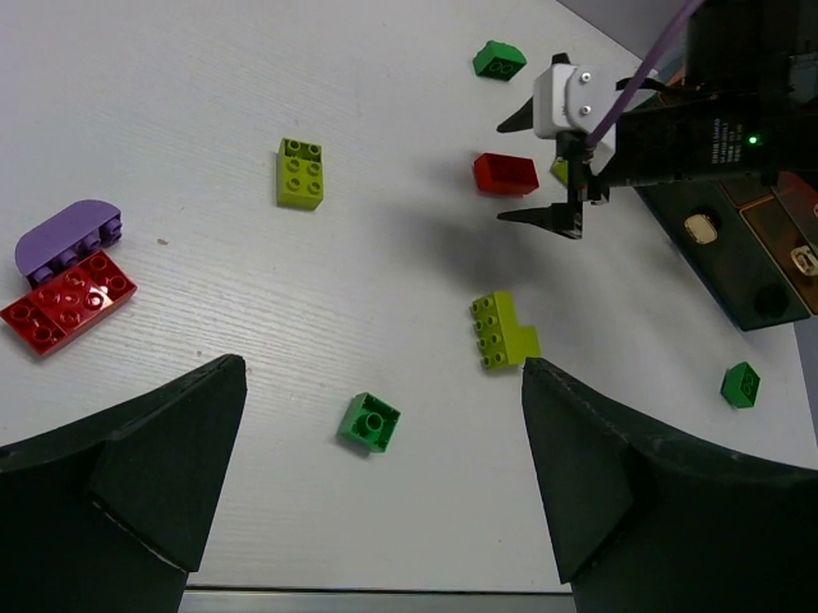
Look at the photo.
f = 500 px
Q: With sorted(objs, key=lambda o: -o.x), would the purple brick @ <86, 226> appear after or before a detection at the image's centre column?
A: After.
Q: Sweeping the gripper from the image's left edge toward its right edge, which object does it meet first, the lime brick @ <299, 178> or the purple brick @ <86, 226>?
A: The purple brick.
